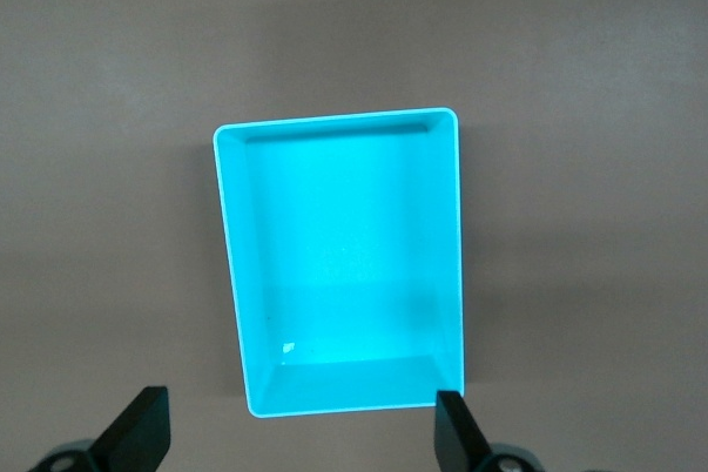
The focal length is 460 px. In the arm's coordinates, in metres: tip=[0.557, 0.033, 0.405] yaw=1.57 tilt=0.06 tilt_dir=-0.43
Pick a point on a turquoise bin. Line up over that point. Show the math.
Turquoise bin: pixel (339, 206)
Spot straight below the gripper: (332, 227)
Gap right in the picture ≈ 0.010 m
Gap up in the picture ≈ 0.026 m
Picture right, in the arm's axes = (cos(yaw), sin(yaw)) = (cos(1.57), sin(1.57)) = (0.001, 1.000)
Picture up, in the arm's axes = (-sin(yaw), cos(yaw)) = (-1.000, 0.001)
Move = gap right * picture right + gap up * picture up = 0.010 * (0.001, 1.000) + 0.026 * (-1.000, 0.001) = (-0.026, 0.010) m
New position = tip + move = (0.557, 0.033) + (-0.026, 0.010) = (0.531, 0.043) m
Distance to move = sqrt((-0.026)^2 + 0.010^2) = 0.028 m
Already lined up (within 0.02 m)? 0.028 >= 0.02, so no
